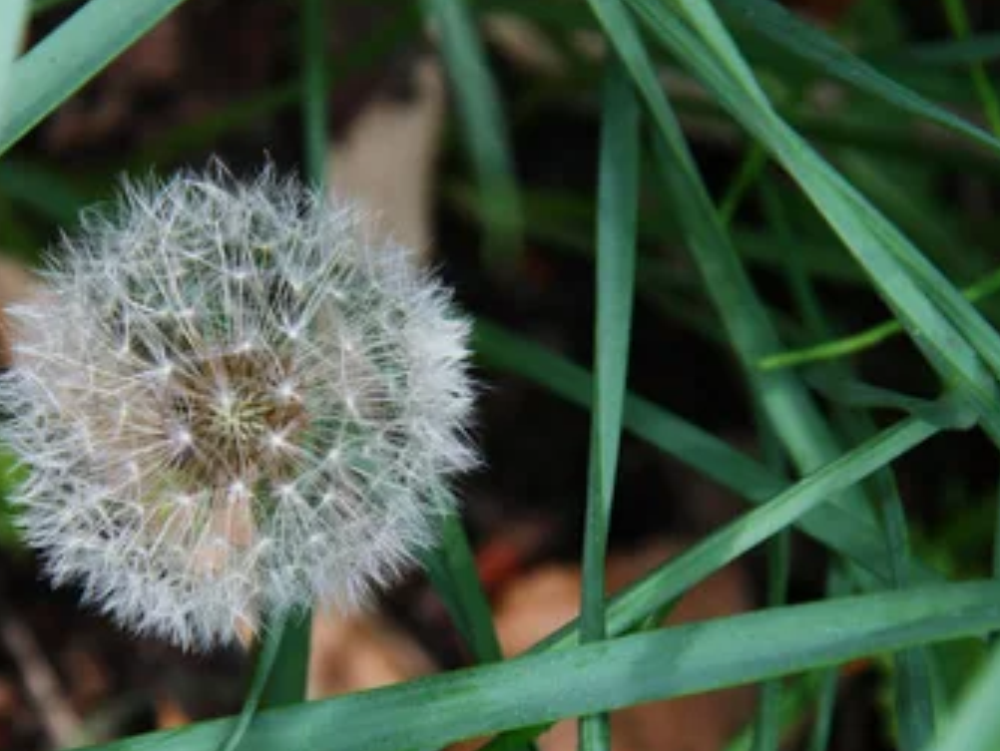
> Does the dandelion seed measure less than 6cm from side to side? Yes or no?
Yes
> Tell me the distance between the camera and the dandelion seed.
21.7cm
